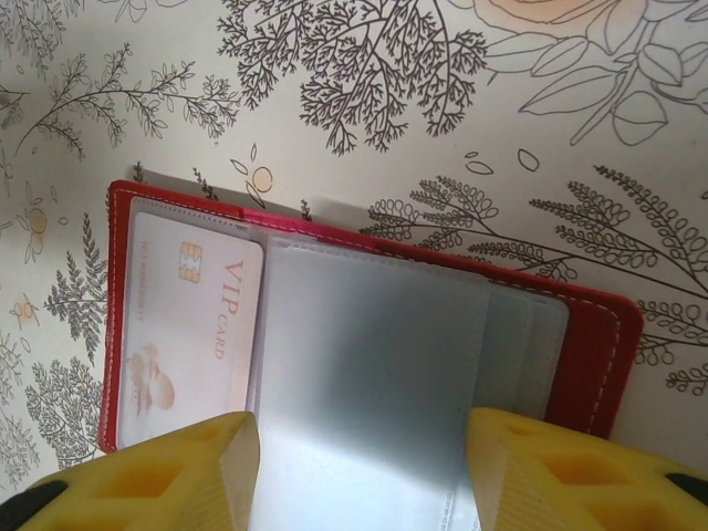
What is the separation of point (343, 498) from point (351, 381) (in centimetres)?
3.3

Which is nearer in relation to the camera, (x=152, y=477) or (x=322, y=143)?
(x=152, y=477)

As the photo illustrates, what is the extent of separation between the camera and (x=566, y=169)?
0.09 meters

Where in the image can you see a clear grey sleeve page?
(371, 365)

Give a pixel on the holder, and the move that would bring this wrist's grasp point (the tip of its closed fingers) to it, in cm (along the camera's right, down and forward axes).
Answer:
[602,354], offset (4.8, -1.8, -0.7)

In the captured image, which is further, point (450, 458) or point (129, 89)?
point (129, 89)

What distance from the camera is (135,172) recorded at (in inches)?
5.96

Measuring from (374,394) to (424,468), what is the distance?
0.069 ft

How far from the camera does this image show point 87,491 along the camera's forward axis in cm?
6.2

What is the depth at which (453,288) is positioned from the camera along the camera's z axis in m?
0.10

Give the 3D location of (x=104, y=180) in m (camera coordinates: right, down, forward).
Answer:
(-0.094, -0.031, 0.160)

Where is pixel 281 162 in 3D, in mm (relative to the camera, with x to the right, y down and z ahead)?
(-21, -29, 121)

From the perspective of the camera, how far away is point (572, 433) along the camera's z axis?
7.7 cm

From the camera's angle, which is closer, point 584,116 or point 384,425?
point 584,116

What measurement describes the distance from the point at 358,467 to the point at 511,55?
0.342 ft

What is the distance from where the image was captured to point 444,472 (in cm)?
10.2

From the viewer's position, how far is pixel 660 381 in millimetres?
84

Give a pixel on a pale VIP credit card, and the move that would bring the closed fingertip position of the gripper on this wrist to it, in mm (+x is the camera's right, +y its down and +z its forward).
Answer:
[188, 332], offset (-54, -15, 41)

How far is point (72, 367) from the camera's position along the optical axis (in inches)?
7.23

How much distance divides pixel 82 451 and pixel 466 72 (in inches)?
8.31
